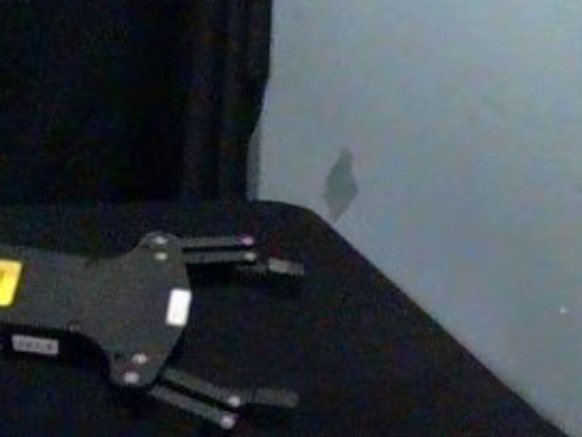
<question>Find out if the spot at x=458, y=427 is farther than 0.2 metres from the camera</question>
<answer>yes</answer>
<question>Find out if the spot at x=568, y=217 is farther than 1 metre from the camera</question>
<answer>no</answer>
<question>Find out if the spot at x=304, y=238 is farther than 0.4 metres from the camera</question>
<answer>yes</answer>
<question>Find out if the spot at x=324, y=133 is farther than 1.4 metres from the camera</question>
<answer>no</answer>
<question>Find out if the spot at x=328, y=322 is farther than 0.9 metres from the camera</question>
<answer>no</answer>
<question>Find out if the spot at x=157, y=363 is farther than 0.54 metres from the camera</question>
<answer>no</answer>
